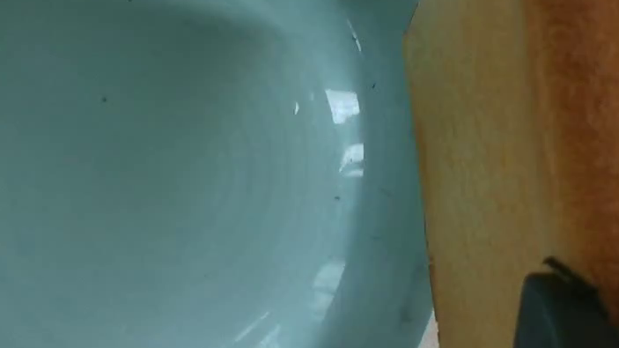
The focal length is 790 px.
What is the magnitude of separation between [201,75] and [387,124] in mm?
67

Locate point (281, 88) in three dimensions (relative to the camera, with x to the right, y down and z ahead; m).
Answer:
(-0.008, -0.026, 0.237)

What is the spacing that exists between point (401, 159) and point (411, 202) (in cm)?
1.4

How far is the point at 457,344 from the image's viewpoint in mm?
192

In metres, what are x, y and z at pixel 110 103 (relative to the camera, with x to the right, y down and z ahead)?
(-0.050, -0.018, 0.199)

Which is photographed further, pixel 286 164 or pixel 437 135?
pixel 286 164

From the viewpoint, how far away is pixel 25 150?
18.4 cm

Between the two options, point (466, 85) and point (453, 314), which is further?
point (453, 314)

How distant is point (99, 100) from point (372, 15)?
9.0cm

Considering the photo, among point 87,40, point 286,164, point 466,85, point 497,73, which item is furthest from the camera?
point 286,164

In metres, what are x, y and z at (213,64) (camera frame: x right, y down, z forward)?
(-0.027, -0.030, 0.220)

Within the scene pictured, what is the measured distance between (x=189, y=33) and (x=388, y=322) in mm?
111

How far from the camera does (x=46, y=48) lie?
0.609ft

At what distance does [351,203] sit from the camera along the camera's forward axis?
25.4cm

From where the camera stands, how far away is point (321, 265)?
249 mm

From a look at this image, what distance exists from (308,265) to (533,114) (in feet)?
0.449

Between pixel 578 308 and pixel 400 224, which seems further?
pixel 400 224

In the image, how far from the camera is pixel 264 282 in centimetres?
23.7

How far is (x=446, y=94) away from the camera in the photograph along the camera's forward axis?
186 millimetres

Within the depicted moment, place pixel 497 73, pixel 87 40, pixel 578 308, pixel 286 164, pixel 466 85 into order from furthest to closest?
pixel 286 164, pixel 87 40, pixel 466 85, pixel 497 73, pixel 578 308

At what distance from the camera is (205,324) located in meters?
0.223

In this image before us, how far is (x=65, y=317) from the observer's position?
194 millimetres

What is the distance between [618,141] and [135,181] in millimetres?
129
